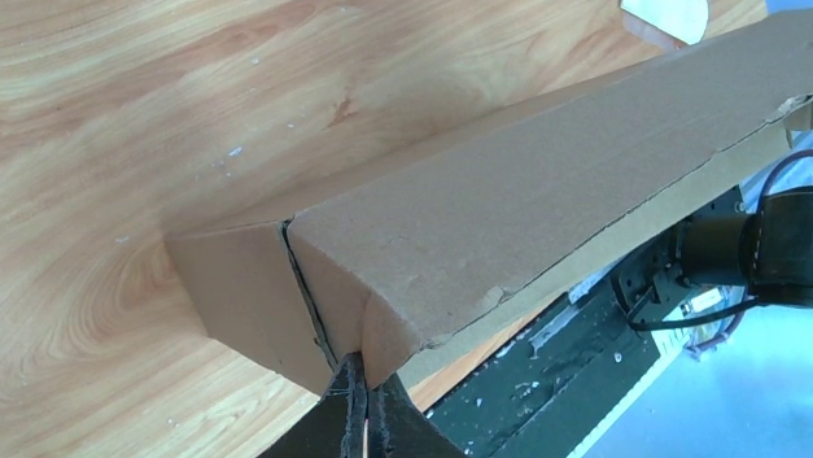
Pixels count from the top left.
[INFO] the box near column 397, row 258 separation from fingertips: 0.03 m.
